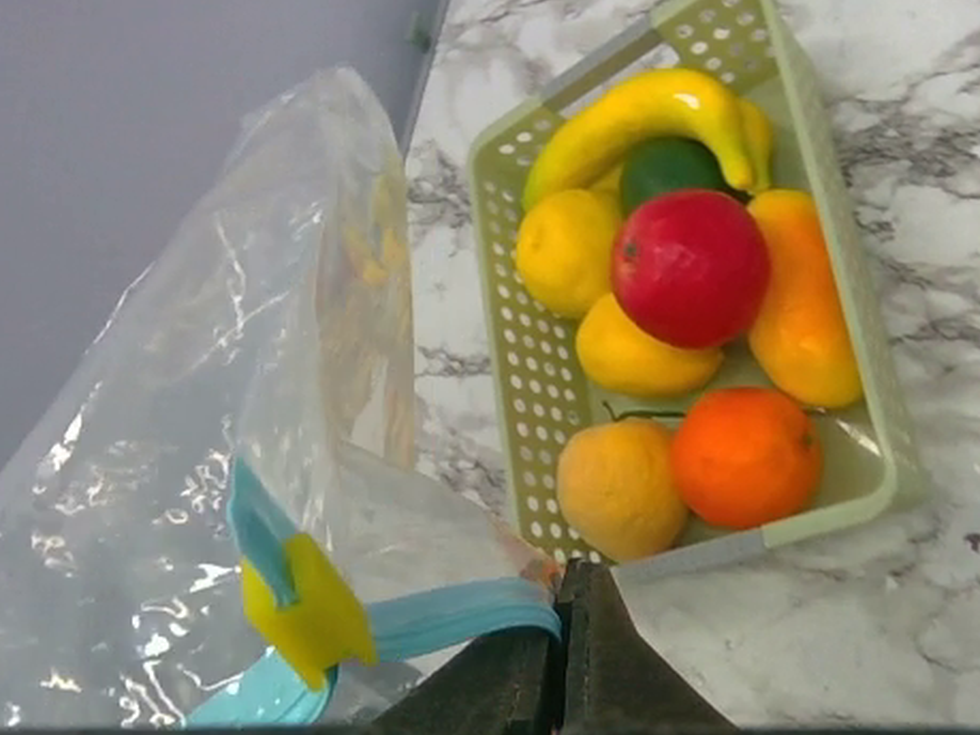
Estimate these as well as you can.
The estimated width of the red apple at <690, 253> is 0.074 m.
